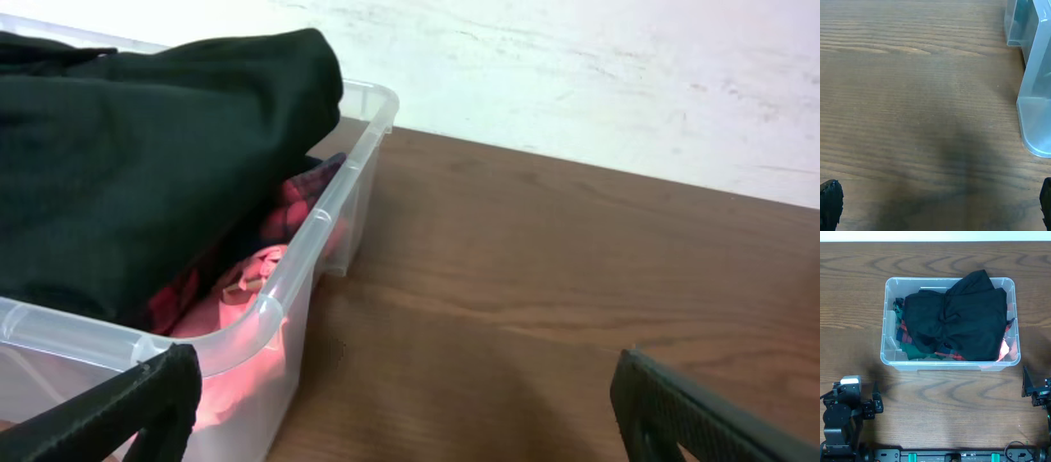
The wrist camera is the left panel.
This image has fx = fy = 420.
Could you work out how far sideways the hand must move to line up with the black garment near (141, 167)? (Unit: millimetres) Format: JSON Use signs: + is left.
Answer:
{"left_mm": 117}
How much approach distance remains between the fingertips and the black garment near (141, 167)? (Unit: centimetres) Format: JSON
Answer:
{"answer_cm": 10.4}
